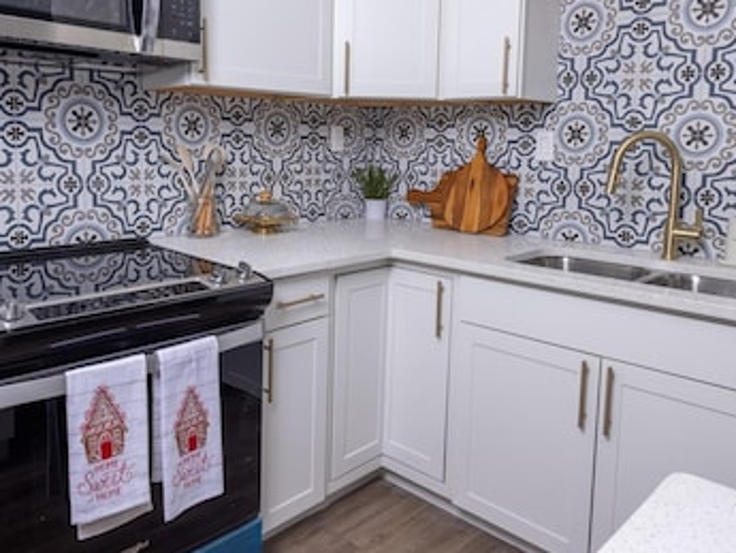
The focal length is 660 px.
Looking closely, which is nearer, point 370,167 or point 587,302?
point 587,302

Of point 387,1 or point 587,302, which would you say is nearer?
point 587,302

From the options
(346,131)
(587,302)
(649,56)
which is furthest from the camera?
(346,131)

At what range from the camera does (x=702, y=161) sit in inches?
82.3

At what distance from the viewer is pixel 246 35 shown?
2.01 m

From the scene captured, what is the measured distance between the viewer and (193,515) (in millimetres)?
1659

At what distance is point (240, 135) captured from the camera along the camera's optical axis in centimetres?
240

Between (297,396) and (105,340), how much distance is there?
75 cm

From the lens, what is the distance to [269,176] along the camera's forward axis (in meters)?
2.54

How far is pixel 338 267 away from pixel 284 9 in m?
0.89

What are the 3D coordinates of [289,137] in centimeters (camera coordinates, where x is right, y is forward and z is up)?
(-32, 259, 56)

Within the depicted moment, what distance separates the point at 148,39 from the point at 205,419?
3.23 feet

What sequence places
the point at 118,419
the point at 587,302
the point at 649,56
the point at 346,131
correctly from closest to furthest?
the point at 118,419
the point at 587,302
the point at 649,56
the point at 346,131

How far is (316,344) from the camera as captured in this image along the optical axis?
202 cm

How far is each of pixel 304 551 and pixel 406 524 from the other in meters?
0.36

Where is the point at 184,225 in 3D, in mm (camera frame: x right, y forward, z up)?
(-652, 2288, 185)

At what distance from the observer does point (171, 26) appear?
173cm

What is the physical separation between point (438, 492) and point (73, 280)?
4.51 ft

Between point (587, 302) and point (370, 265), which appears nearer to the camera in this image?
point (587, 302)

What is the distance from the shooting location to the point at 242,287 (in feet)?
5.27

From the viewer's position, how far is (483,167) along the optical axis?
2.56m

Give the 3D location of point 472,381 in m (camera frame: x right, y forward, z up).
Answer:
(0.32, 2.11, -0.32)

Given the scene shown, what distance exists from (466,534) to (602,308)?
900mm
